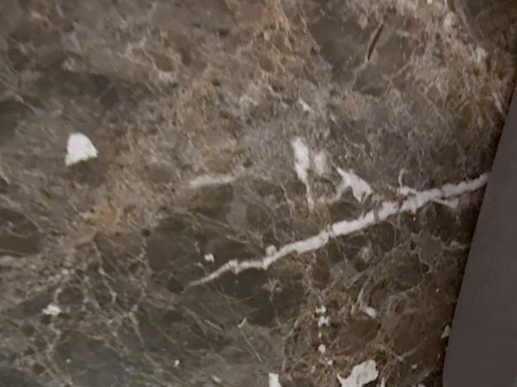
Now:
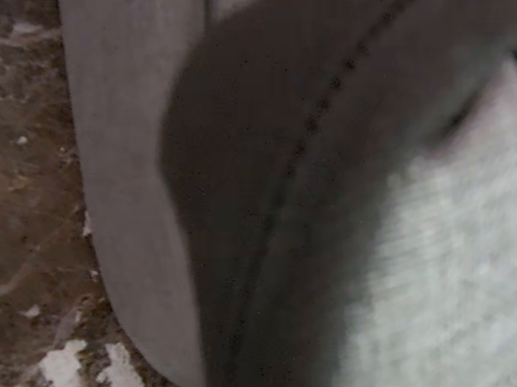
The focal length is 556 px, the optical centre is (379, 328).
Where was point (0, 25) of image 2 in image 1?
[447, 241]
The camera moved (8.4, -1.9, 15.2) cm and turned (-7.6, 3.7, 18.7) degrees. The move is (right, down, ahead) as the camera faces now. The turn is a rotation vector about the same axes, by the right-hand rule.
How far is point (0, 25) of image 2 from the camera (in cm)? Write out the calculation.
Match in image 1: (447, 241)
Lens distortion: small, but non-square pixels can throw off triangulation
Depth by eye ≈ 13.0 cm
